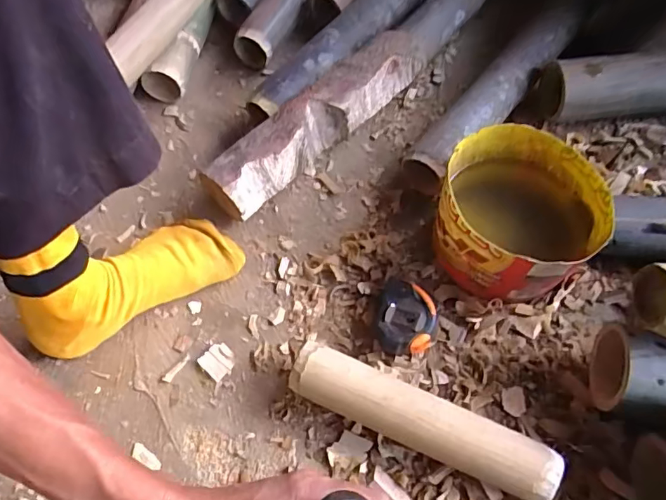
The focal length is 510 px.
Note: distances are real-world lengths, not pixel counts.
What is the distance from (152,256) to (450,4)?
46.6 cm

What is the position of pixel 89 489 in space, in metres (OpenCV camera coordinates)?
(-0.122, 0.120, 0.254)

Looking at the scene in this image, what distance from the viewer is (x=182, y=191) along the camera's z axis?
598mm

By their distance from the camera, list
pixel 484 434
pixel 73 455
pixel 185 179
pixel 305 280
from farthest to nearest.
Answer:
1. pixel 185 179
2. pixel 305 280
3. pixel 484 434
4. pixel 73 455

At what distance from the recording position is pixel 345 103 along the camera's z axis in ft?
1.850

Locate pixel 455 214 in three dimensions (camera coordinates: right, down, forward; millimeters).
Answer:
(112, -32, 463)

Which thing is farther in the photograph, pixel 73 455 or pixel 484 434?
pixel 484 434

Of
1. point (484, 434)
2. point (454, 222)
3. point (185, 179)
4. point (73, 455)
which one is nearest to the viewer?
point (73, 455)

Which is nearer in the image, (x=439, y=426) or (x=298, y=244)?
(x=439, y=426)

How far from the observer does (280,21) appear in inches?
26.41

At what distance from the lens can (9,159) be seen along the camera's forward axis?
33.0 cm

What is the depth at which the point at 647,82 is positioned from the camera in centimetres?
54.4

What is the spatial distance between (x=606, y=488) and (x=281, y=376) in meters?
0.297

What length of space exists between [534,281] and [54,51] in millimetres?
421

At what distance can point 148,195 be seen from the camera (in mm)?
601

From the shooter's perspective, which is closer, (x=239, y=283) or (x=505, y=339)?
(x=505, y=339)

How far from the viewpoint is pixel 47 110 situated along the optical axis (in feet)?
1.128

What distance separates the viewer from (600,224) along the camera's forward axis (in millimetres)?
479

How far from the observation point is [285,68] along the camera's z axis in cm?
59.9

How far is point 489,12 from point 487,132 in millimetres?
259

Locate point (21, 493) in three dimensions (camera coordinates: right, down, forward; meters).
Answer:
(-0.280, 0.219, 0.455)

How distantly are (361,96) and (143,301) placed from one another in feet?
1.061

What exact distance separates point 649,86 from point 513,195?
19.4cm
